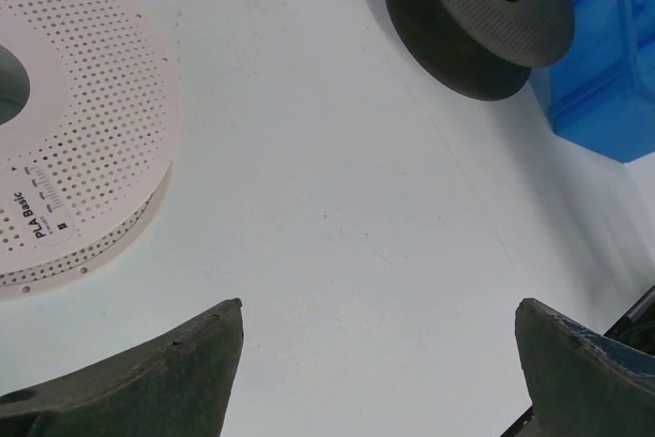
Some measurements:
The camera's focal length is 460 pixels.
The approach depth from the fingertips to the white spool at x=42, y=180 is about 0.092 m.
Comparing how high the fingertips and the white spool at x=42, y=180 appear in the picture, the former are lower.
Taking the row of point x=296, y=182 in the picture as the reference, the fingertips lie below it.
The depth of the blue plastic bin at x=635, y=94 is 0.448 m.
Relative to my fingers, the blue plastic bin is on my right.
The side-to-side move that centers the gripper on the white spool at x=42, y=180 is 0.169 m to the left.
